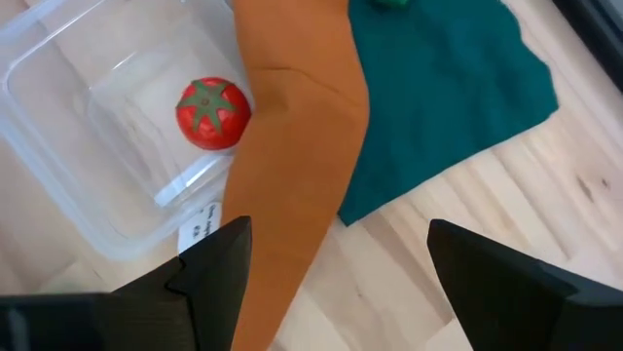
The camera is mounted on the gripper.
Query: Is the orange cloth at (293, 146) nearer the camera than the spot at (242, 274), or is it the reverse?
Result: the spot at (242, 274)
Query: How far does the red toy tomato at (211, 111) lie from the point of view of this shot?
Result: 22.4 centimeters
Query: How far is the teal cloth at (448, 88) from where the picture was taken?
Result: 28.1 centimeters
